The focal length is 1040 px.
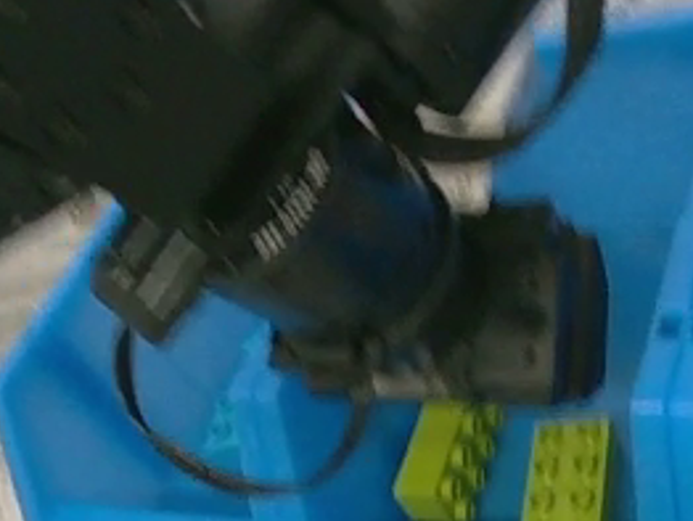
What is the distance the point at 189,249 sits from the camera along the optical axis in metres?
0.229

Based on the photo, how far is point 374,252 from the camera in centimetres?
25.0

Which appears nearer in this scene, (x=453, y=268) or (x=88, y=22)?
(x=88, y=22)

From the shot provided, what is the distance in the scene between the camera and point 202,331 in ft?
1.767

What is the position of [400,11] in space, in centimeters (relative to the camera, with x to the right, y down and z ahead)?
(1.2, -5.2, 22.6)

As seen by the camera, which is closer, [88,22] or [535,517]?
[88,22]

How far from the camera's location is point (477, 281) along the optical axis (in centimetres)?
30.5

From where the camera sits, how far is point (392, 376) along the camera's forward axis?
0.315 metres

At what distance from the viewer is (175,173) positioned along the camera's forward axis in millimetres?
200

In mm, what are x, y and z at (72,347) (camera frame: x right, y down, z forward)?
(-124, 40, 475)

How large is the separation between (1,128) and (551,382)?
6.93 inches

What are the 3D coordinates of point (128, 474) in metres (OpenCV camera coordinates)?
(-0.104, 0.103, 0.492)

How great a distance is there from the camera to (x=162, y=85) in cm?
19.3

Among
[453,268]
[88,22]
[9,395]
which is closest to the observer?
[88,22]

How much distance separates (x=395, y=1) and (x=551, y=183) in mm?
284

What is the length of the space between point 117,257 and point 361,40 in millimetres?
72

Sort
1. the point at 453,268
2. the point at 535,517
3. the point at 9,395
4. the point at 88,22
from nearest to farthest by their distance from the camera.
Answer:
the point at 88,22
the point at 453,268
the point at 535,517
the point at 9,395

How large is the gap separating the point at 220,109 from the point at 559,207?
1.079ft

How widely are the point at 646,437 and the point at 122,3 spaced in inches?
7.40

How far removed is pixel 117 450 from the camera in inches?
19.28

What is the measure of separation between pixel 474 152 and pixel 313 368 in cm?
9.9

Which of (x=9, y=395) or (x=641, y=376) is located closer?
(x=641, y=376)

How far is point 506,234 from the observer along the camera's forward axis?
0.316 metres
